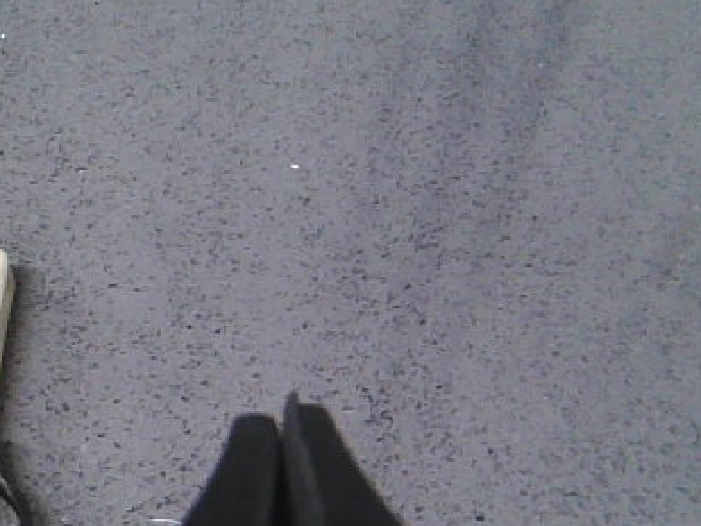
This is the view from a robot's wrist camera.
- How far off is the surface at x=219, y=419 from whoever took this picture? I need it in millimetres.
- I'd estimate 312mm.
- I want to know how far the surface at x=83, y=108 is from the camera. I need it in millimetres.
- About 420mm from the camera.
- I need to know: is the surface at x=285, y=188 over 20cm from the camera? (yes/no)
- Yes.
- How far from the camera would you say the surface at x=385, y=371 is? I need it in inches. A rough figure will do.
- Around 13in.
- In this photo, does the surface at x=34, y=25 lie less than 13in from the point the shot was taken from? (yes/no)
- No.
